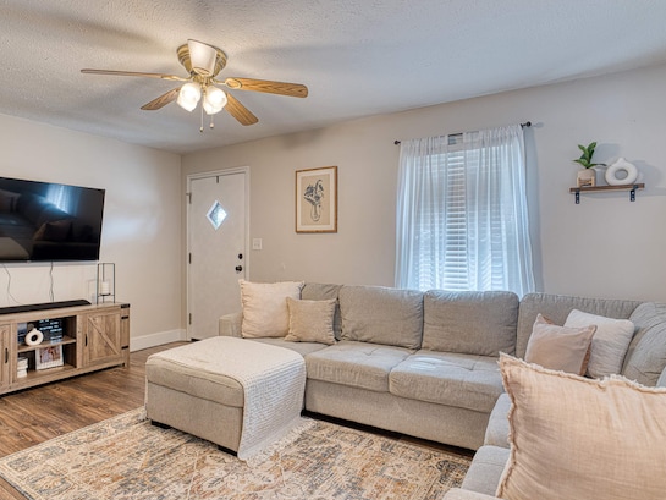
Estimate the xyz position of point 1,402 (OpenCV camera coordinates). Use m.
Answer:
(-2.59, 1.19, 2.88)

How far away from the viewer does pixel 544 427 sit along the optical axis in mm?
858

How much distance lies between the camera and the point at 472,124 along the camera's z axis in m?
3.09

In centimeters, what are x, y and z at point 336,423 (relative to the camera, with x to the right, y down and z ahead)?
(2, 122, 266)

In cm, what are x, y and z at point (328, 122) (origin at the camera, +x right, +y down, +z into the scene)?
(-5, -123, 368)

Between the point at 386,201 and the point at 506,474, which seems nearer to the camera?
the point at 506,474

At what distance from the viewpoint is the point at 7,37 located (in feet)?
6.86

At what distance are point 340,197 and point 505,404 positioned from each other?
2342 millimetres

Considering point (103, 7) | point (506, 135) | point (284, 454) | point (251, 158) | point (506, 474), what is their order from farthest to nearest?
1. point (251, 158)
2. point (506, 135)
3. point (284, 454)
4. point (103, 7)
5. point (506, 474)

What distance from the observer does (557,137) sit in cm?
280

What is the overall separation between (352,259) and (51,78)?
8.96 feet

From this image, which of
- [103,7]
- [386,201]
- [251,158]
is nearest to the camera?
[103,7]

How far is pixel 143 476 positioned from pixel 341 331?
1699 millimetres

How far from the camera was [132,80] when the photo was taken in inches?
104

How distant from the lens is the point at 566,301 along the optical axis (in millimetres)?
2539

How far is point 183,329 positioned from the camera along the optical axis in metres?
4.86

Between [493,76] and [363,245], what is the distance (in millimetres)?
1693

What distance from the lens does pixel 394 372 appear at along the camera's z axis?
2.38 m

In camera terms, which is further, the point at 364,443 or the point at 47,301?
the point at 47,301

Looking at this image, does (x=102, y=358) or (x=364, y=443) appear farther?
(x=102, y=358)

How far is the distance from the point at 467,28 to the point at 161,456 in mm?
2952

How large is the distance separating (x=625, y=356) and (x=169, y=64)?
125 inches

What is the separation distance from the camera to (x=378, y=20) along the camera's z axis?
198 centimetres
